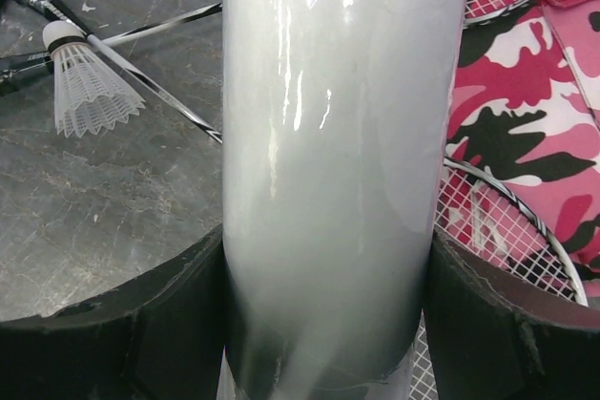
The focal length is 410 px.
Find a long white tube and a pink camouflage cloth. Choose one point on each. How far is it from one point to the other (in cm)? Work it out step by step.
Long white tube: pixel (343, 20), depth ≈ 8.6 cm
Pink camouflage cloth: pixel (582, 118), depth ≈ 34.3 cm
Gap in the image plane ≈ 20.9 cm
Depth gap = 34.3 - 8.6 = 25.7 cm
Distance = √(gap in the image plane² + depth gap²) = √(20.9² + 25.7²) = 33.1 cm
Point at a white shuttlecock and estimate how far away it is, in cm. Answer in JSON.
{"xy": [96, 101], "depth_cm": 28.3}
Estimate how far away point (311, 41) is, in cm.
8.7
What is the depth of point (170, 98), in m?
0.315
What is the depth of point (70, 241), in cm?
31.3
